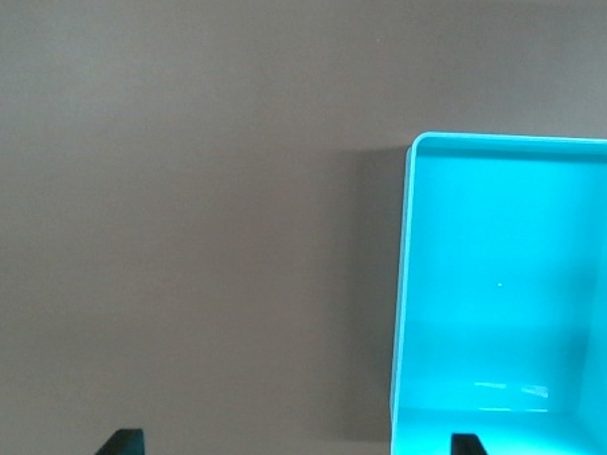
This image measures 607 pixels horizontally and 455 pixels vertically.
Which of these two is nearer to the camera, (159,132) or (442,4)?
(442,4)

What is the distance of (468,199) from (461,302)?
11.5 centimetres

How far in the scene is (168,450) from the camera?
609mm

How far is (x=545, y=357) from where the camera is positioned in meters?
0.568

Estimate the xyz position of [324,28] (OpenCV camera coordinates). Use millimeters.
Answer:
(22, -199, 531)

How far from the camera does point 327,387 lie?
0.587 metres

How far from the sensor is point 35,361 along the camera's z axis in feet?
1.972

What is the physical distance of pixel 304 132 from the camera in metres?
0.547

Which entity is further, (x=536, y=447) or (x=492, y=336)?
(x=492, y=336)

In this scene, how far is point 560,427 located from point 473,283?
0.194 meters

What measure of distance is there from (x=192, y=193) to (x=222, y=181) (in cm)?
3.4

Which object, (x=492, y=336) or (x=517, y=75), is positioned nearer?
(x=517, y=75)

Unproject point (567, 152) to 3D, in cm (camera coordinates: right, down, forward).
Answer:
(27.7, -7.9, 53.2)

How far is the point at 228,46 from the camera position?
53.8 centimetres

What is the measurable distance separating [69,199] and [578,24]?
558mm

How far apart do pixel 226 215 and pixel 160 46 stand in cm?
18.2

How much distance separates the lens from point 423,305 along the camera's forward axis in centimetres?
56.8

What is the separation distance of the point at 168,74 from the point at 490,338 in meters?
0.448

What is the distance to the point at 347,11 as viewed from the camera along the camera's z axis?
0.527m

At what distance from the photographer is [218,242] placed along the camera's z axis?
22.40 inches

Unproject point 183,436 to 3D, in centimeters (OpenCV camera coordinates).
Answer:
(-14.1, 24.6, 60.6)
